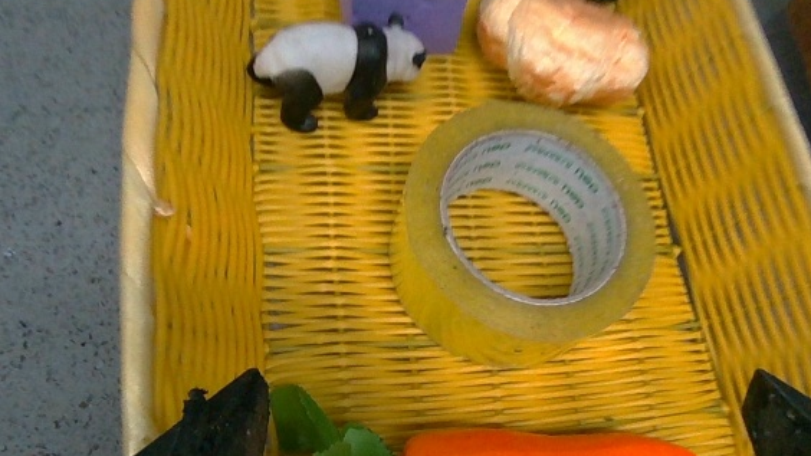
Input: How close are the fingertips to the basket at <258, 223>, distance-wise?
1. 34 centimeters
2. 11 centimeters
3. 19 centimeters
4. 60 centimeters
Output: 3
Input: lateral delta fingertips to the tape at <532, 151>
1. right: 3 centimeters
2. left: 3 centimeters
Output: 1
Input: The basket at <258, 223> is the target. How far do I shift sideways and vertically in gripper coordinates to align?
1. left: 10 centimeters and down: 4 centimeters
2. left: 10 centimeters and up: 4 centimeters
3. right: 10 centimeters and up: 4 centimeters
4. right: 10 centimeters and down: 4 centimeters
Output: 1
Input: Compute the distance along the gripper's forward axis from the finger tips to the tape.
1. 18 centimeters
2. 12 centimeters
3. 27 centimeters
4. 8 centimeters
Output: 1
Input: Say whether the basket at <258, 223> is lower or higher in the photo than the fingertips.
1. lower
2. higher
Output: 2
